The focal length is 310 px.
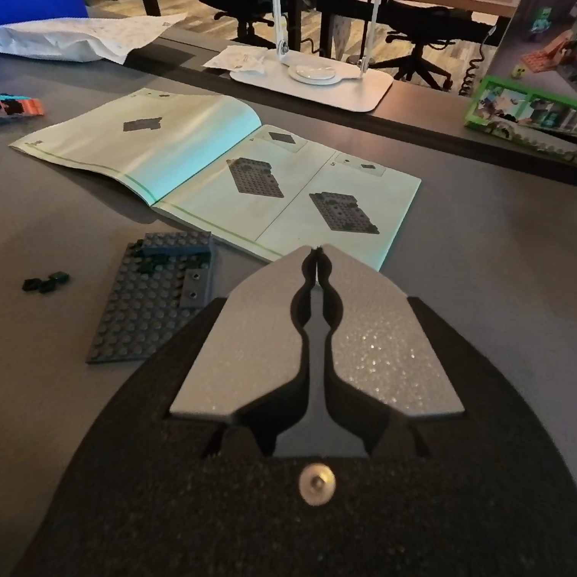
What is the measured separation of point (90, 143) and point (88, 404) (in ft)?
0.888

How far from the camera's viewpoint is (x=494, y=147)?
0.353m

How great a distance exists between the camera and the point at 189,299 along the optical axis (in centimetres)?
21.7

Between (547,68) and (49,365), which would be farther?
(547,68)

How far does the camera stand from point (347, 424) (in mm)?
76

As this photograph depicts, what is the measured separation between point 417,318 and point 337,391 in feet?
0.108

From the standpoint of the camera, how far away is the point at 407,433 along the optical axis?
0.198 ft

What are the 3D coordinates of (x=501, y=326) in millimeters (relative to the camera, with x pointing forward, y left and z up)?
(209, -153, -27)

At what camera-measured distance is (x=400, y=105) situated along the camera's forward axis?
414 mm

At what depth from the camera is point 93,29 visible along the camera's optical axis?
48.4 cm

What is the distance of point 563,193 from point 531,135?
9.6cm

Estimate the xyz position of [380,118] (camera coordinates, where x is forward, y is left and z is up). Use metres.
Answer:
(0.389, -0.125, 0.229)

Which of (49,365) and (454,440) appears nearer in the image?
(454,440)

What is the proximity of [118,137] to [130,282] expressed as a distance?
0.190 m

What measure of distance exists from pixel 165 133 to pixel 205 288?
19.3cm

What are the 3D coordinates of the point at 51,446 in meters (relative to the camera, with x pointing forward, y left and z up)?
(0.173, 0.118, -0.079)

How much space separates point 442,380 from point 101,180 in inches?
13.19

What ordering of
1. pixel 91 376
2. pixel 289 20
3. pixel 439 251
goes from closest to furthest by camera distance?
pixel 91 376
pixel 439 251
pixel 289 20

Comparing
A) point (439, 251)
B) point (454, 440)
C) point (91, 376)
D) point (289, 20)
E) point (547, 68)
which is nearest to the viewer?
point (454, 440)

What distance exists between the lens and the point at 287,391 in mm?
71

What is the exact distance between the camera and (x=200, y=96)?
38.2cm

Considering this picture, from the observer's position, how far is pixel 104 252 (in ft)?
0.819
